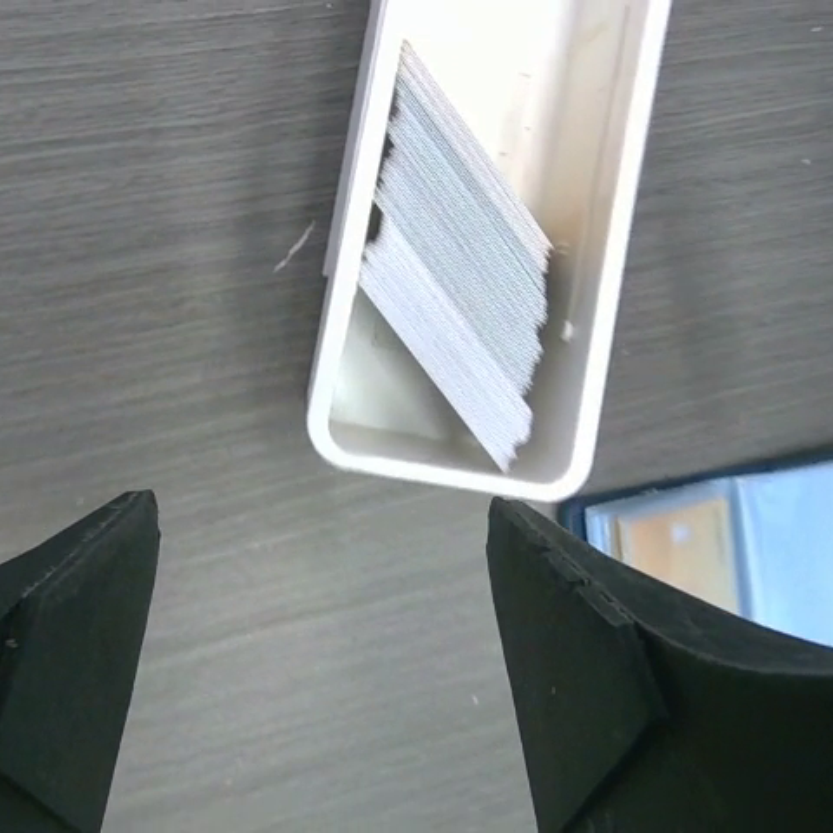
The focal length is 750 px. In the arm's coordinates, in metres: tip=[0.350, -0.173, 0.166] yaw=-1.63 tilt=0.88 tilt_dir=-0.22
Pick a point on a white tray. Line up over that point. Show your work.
White tray: pixel (545, 65)
Spot straight below the gripper: (252, 460)
Gap right in the image ≈ 0.118 m
Gap up in the image ≈ 0.162 m
Image right, in the arm's axes = (cos(yaw), sin(yaw)) = (cos(-1.63), sin(-1.63)) = (-0.059, -0.998)
Image up, in the arm's axes = (-sin(yaw), cos(yaw)) = (0.998, -0.059)
Move = gap right × image right + gap up × image up = 0.118 × (-0.059, -0.998) + 0.162 × (0.998, -0.059) = (0.155, -0.127) m
Target = tip + move = (0.350, -0.173) + (0.155, -0.127) = (0.505, -0.300) m
Distance to move = √(0.155² + (-0.127)²) = 0.200 m
Lined up already (within 0.02 m)? 0.200 ≥ 0.02, so no
